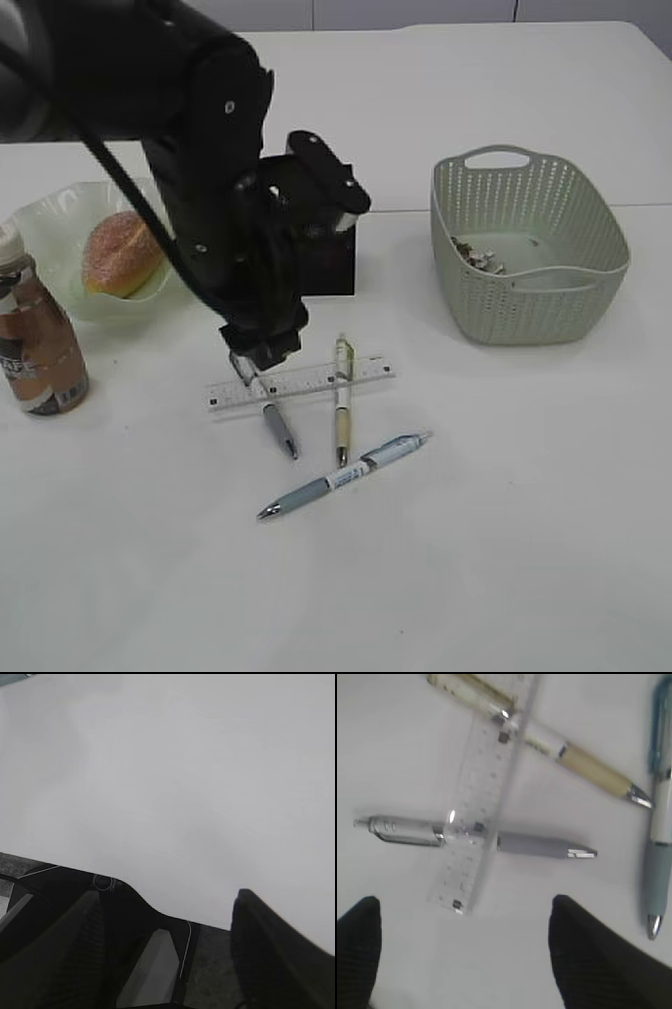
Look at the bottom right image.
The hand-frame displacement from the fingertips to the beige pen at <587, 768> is 66 mm to the right, 38 mm up and 81 mm forward.
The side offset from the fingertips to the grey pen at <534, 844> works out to 41 mm to the right.
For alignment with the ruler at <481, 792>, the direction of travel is right.
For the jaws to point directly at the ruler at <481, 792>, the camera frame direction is up.
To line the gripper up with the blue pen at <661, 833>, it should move 102 mm to the right and 7 mm up.
